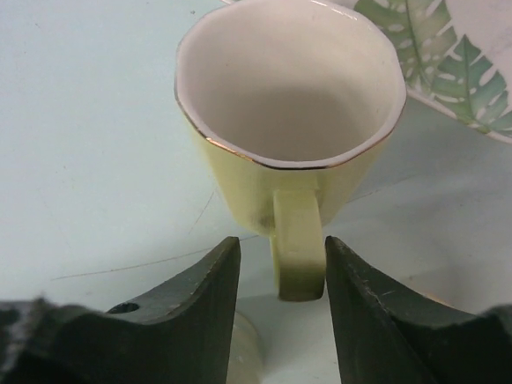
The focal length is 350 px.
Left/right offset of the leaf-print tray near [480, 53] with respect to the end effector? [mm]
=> About 131 mm to the right.
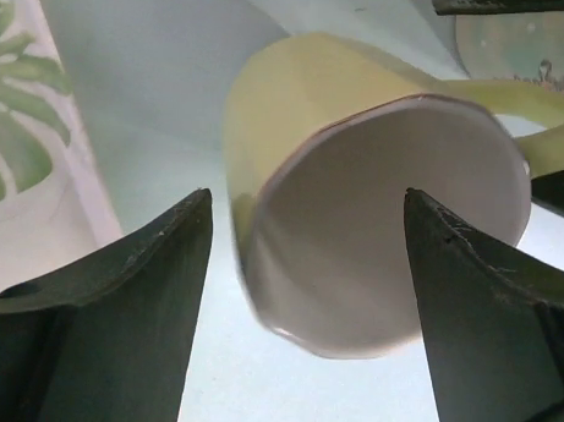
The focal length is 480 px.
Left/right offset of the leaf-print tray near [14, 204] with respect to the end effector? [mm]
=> About 118 mm to the left.
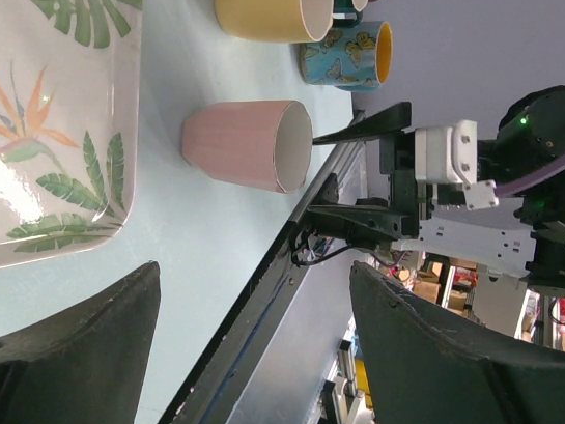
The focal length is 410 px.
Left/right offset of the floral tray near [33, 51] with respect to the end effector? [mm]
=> About 143 mm to the left.
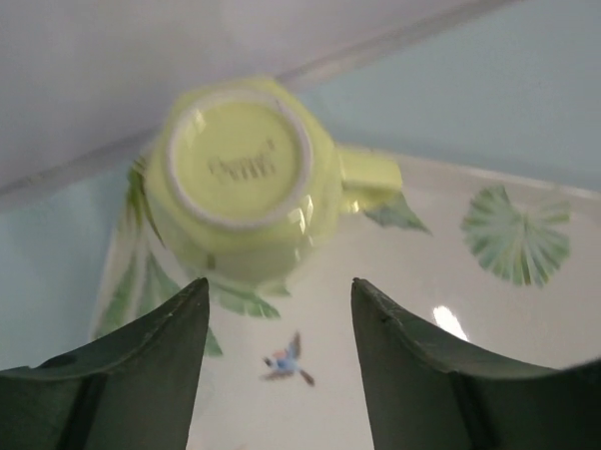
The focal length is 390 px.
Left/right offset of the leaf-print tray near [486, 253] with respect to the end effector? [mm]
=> About 126 mm to the right.
